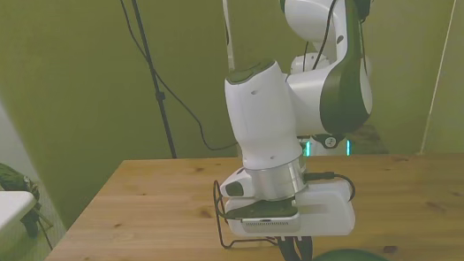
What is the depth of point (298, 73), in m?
0.504
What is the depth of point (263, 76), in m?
0.419
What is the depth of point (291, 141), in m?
0.458
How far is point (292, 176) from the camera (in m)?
0.463
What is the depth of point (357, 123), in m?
0.476
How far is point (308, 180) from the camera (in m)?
0.483
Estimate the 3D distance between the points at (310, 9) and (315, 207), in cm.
33.7
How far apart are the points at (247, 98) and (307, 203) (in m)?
0.167
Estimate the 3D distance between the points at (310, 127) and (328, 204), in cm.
11.5
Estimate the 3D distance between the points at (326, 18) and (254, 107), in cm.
24.8
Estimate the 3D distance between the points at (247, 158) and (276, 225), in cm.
11.8
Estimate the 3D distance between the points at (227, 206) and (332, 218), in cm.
16.4
